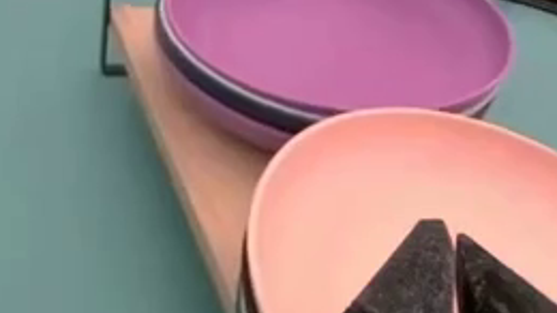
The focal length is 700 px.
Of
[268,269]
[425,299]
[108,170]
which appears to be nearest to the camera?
[425,299]

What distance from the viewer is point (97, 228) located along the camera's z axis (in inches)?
13.97

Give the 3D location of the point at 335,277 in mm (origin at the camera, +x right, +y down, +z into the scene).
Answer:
(20, 42, 243)

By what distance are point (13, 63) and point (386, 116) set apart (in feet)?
0.866

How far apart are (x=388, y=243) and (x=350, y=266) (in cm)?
2.4

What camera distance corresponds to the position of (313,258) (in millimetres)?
243

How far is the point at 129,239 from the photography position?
0.352m

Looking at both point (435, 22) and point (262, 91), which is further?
point (435, 22)

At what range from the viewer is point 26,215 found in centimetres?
35.3

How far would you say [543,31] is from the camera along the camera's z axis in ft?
2.110

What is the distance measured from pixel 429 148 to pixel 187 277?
130mm

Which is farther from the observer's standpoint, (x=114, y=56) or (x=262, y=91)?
(x=114, y=56)

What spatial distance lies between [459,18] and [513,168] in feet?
0.464

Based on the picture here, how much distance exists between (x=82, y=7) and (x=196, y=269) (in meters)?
0.256

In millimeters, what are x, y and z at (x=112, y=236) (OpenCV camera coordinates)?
(-78, 38, 351)

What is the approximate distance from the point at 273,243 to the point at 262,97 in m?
0.102

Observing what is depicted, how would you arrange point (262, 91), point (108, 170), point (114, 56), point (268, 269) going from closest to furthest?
point (268, 269) → point (262, 91) → point (108, 170) → point (114, 56)

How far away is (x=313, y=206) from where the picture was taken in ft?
0.833

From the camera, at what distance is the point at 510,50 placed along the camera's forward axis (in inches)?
14.18

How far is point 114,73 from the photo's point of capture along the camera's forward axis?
1.506 ft

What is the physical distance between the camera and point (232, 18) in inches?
15.83

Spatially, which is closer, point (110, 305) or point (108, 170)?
point (110, 305)

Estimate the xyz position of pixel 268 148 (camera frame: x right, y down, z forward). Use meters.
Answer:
(-0.003, -0.004, 0.330)
